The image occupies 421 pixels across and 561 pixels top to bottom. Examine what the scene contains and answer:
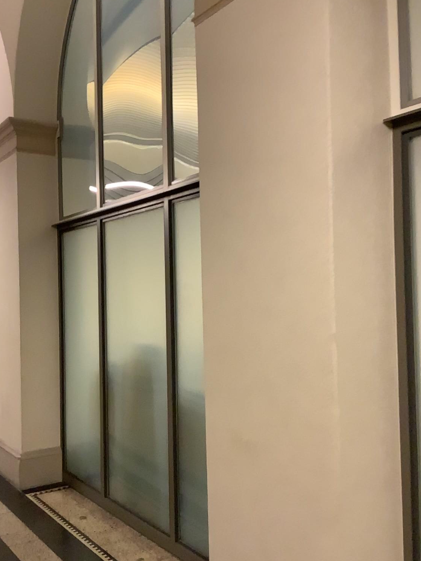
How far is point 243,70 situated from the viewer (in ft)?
8.18

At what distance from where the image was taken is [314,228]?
2186mm

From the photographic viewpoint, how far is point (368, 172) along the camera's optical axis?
224cm

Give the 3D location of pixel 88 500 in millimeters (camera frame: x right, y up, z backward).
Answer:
(-924, -1658, -4512)

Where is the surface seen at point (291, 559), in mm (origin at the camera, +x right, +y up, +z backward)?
(304, -1048, -2265)

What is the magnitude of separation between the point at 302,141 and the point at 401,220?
0.48m

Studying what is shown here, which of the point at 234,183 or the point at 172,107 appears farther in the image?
the point at 172,107

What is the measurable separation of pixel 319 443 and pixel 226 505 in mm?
644

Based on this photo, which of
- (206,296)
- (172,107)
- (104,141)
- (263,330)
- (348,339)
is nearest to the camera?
(348,339)

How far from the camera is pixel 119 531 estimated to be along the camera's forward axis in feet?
12.8

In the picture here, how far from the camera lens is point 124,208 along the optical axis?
4156 mm

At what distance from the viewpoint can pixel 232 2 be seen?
2558 millimetres

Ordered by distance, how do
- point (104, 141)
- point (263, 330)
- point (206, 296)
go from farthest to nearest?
point (104, 141) > point (206, 296) > point (263, 330)

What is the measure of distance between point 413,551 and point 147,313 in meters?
2.20

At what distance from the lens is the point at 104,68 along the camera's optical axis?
439 centimetres

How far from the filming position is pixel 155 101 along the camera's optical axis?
150 inches

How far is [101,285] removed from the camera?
4.38m

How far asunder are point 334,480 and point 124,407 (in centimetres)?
240

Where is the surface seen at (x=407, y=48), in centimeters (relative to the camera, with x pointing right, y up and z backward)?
(74, 88, -230)

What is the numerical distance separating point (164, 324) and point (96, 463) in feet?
5.46

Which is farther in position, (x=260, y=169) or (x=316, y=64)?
(x=260, y=169)

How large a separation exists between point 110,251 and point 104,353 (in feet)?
2.45

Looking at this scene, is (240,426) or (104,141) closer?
(240,426)
